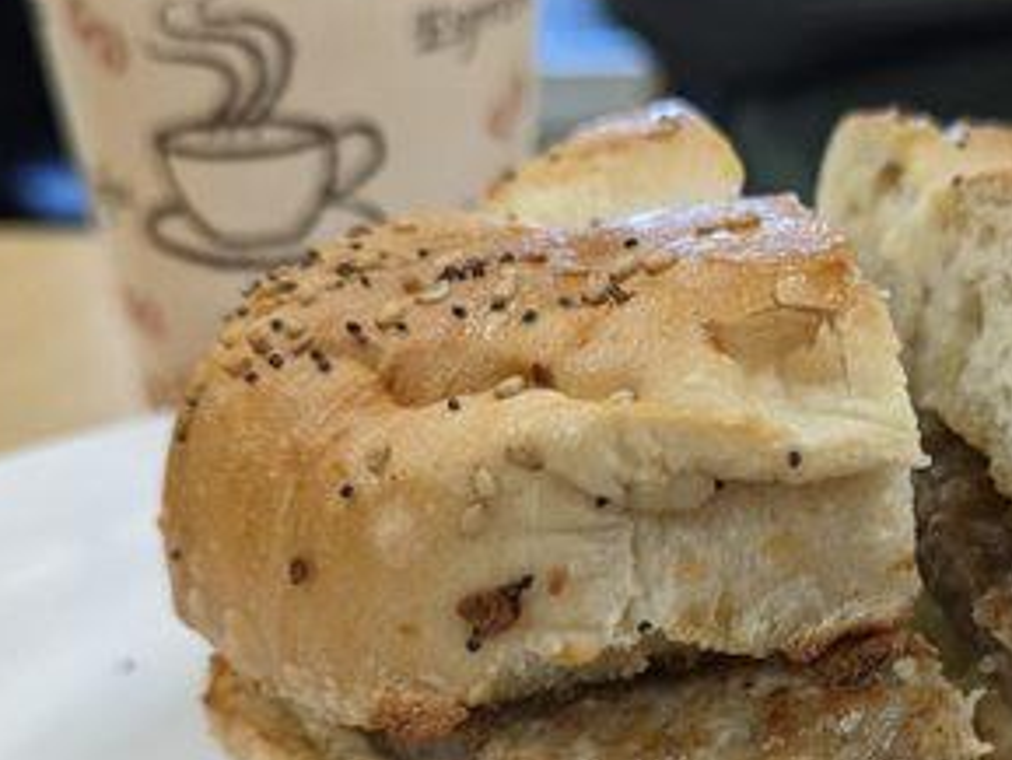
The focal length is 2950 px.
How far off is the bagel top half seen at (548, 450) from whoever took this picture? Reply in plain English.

That's 30.6cm.

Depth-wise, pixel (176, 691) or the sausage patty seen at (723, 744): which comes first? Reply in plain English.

The sausage patty seen at (723, 744) is in front.

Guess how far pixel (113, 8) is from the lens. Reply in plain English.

44.8cm, roughly.

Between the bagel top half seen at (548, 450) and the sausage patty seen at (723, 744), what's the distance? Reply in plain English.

They're about 3.7cm apart.

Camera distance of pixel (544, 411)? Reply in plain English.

30.9cm from the camera.

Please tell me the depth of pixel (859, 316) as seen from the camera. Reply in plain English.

Its depth is about 31.2cm.

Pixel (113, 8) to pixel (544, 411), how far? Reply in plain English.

Close to 16.8cm.

